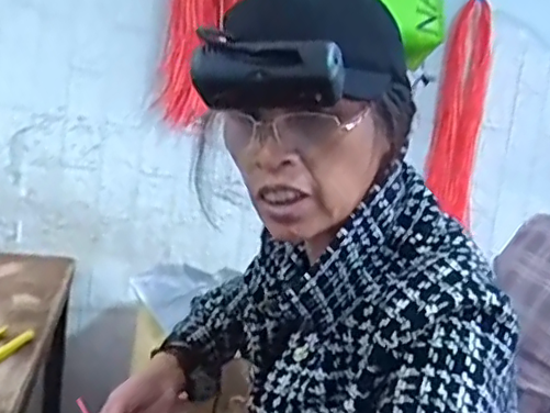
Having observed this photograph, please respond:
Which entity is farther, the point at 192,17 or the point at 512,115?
the point at 512,115

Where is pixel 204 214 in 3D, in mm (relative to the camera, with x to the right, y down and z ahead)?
(-166, 19, 1515)

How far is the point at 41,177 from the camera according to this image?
144.4 centimetres

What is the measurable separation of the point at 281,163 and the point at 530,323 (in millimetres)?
707

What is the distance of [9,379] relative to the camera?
2.711 feet

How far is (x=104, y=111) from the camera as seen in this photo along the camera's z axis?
1.45 metres

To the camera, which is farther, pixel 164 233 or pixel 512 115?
pixel 512 115

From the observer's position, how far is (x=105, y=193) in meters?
1.49

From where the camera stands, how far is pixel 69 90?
1.42 meters

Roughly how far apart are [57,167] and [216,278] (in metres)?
0.44

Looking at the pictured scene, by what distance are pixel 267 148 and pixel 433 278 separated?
6.83 inches

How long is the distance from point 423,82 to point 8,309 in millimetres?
1055

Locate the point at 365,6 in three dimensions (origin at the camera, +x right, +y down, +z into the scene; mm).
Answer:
(80, -177, 565)

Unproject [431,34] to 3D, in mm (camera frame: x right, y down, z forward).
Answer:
(322, -353, 1307)

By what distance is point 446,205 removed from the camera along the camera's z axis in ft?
6.21

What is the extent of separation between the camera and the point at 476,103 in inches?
69.69

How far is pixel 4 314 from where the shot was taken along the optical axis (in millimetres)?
1070

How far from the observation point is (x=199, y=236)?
152.5cm

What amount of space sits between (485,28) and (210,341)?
1.24 metres

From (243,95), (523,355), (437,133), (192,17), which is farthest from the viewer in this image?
(437,133)

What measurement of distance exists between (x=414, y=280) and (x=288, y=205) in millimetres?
124

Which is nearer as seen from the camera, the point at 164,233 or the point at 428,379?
the point at 428,379

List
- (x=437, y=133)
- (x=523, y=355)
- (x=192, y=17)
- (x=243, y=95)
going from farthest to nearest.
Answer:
(x=437, y=133)
(x=192, y=17)
(x=523, y=355)
(x=243, y=95)
